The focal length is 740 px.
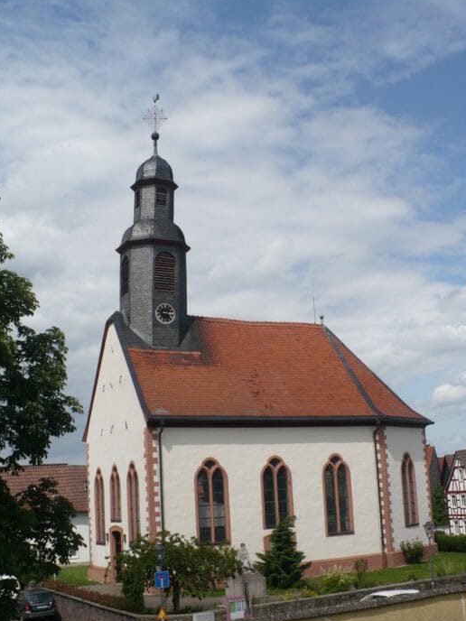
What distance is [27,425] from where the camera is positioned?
586 inches

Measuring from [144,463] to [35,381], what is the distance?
509 inches

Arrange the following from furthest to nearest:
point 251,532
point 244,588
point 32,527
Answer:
point 251,532
point 244,588
point 32,527

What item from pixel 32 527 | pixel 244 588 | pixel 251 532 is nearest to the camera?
pixel 32 527

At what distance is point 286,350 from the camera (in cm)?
3331

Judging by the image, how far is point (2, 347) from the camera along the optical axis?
44.9 ft

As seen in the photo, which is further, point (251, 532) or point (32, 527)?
point (251, 532)

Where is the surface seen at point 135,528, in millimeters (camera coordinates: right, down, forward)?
(-3665, 8239, 28000)

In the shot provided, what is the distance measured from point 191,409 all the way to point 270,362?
5471mm

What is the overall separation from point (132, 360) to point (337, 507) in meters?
10.2

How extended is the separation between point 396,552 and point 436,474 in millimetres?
46371

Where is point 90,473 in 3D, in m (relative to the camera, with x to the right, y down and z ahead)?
(-6.47, 7.42, 33.72)

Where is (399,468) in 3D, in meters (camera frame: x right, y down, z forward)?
(7.22, 6.83, 32.02)

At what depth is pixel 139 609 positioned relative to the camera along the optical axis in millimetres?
22483

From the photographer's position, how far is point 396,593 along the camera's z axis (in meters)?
20.7

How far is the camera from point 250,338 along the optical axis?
33.1 metres

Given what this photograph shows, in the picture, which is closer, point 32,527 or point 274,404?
point 32,527

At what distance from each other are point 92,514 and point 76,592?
23.3 feet

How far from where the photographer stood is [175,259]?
104ft

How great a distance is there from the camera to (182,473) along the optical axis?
2730 centimetres

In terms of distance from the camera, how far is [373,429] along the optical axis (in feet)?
103

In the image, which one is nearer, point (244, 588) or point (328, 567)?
point (244, 588)

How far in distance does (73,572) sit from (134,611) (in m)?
17.8
